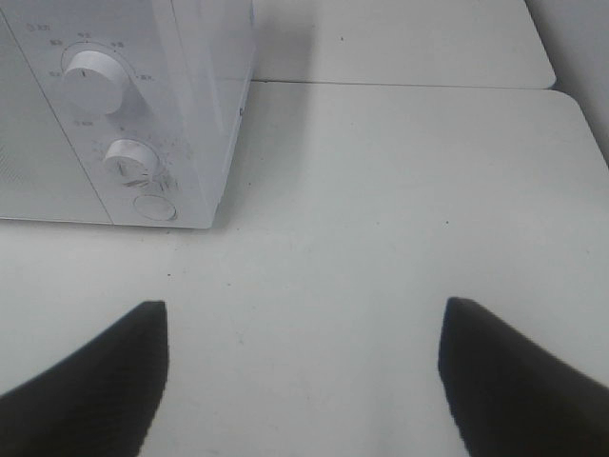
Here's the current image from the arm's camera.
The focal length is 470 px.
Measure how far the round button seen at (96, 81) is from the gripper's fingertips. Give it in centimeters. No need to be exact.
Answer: 24 centimeters.
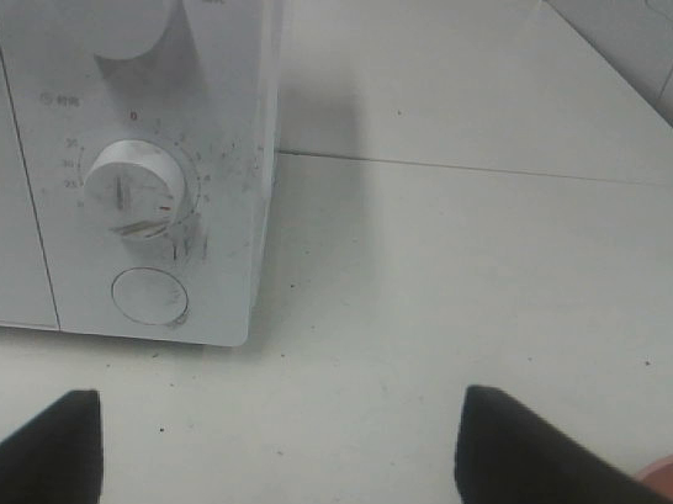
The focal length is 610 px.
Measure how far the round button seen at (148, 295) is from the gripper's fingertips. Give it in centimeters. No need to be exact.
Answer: 18 centimeters.
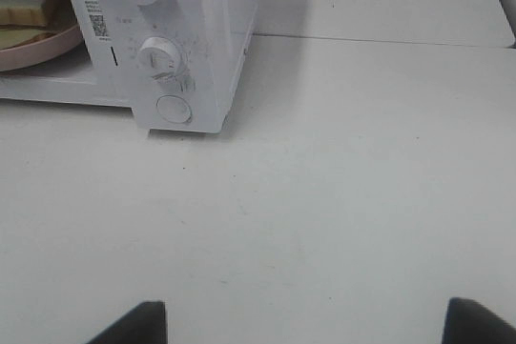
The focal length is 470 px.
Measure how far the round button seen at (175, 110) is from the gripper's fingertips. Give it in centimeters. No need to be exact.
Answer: 43 centimeters.
